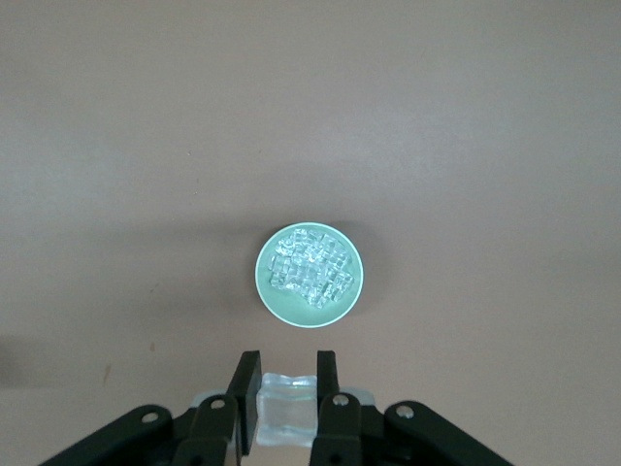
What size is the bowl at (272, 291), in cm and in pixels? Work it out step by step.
Physical size ≈ 13.7 cm
Edge pixels: (255, 275), (363, 275)
Apparent size = 363 - 255 = 108 px
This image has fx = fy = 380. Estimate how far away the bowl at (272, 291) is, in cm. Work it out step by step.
Depth = focal length × physical size / apparent size = 380 × 13.7 / 108 = 48.2 cm
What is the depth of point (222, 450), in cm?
8.8
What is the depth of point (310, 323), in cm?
48.3
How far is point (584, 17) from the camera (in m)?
0.46
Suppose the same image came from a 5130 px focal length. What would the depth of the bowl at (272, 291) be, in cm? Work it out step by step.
Depth = focal length × physical size / apparent size = 5130 × 13.7 / 108 = 650.8 cm
